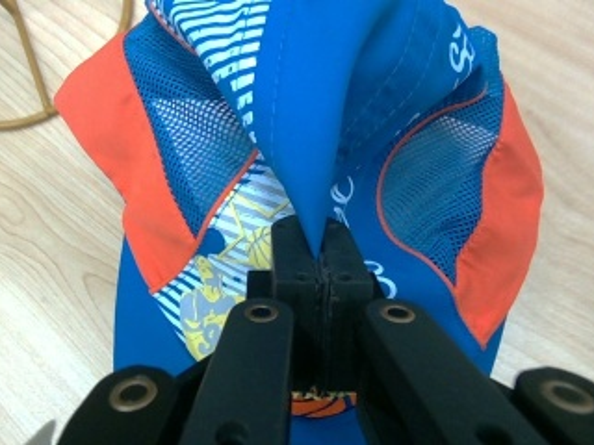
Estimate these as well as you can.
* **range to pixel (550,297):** 20.5 centimetres
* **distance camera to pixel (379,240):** 13.7 centimetres
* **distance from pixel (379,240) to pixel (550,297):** 12.2 centimetres
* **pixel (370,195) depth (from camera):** 13.8 centimetres
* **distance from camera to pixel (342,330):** 8.0 centimetres
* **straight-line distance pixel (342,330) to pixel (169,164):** 8.7 centimetres
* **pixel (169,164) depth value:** 13.5 centimetres
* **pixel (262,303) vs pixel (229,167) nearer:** Pixel (262,303)
